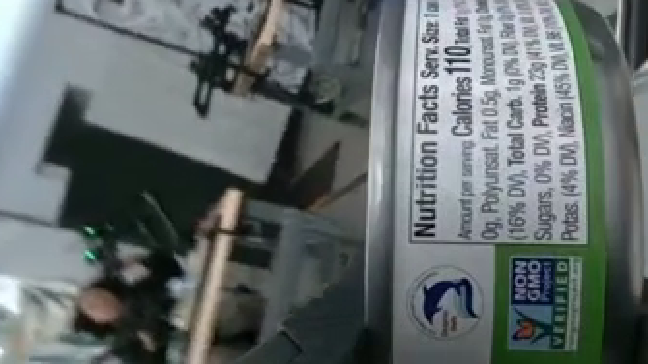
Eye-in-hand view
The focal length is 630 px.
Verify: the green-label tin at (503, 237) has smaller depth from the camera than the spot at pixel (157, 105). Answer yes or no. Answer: Yes.
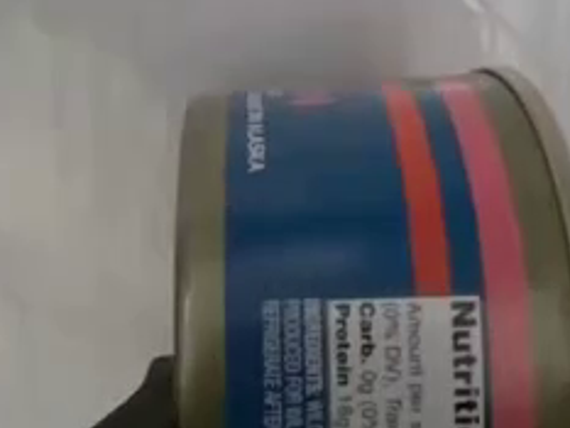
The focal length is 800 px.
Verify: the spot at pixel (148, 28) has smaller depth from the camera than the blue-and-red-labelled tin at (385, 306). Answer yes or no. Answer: No.
